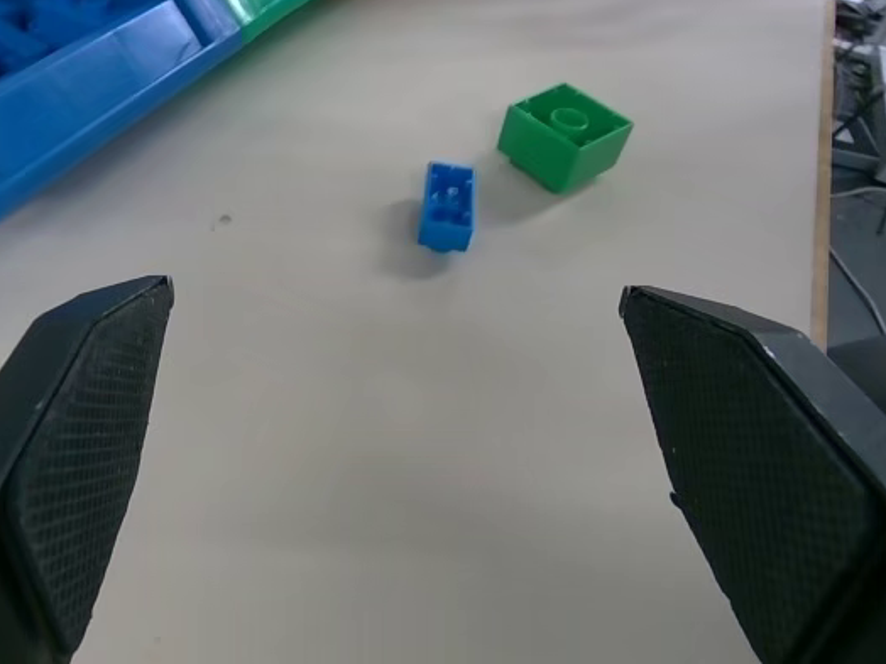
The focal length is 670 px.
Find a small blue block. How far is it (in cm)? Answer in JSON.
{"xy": [445, 228], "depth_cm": 19.7}
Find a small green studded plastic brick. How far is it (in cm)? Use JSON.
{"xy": [558, 136], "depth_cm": 21.6}
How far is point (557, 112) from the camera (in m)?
0.228
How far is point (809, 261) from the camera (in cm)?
20.2
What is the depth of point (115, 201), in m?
0.200
